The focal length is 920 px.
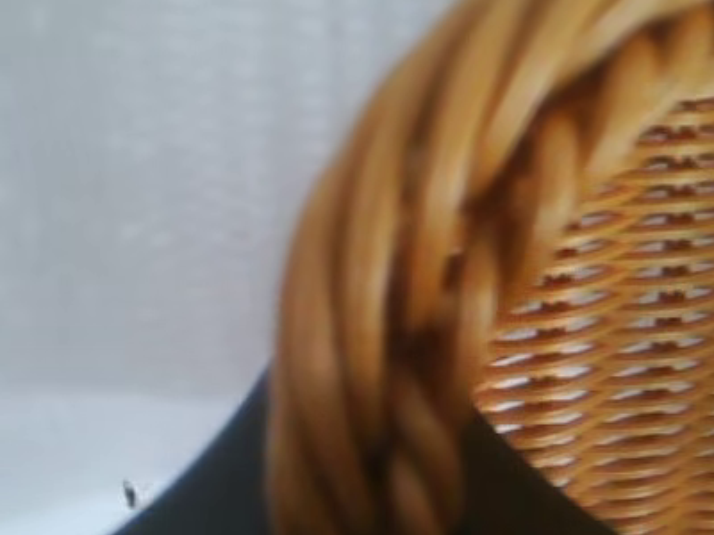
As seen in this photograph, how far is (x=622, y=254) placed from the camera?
16.0 cm

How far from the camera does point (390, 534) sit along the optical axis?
0.085 m

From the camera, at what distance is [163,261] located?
22.1 centimetres

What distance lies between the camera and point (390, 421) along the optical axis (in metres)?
0.084

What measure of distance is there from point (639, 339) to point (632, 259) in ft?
0.058

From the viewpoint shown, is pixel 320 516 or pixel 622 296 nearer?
pixel 320 516

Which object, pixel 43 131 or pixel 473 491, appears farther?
pixel 43 131

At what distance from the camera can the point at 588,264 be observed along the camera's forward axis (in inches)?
6.22

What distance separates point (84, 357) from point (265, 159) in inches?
2.52

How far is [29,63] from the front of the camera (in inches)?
7.70

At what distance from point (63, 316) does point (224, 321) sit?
38mm

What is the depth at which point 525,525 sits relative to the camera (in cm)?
7.7

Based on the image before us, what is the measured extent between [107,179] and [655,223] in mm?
120

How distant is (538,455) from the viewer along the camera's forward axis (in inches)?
6.80

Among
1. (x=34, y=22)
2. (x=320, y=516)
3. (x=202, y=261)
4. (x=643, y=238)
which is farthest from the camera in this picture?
(x=202, y=261)

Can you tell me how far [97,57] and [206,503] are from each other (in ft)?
0.464

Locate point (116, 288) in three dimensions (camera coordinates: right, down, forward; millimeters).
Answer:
(-57, 5, 219)

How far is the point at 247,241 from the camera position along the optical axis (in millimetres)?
225

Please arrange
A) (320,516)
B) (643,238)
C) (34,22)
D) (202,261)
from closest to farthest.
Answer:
(320,516) → (643,238) → (34,22) → (202,261)

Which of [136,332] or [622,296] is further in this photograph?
[136,332]

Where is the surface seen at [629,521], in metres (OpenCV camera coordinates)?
(0.055, 0.051, 0.188)

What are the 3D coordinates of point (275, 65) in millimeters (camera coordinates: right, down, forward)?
(-19, -47, 212)

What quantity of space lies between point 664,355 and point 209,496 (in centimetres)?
11.5
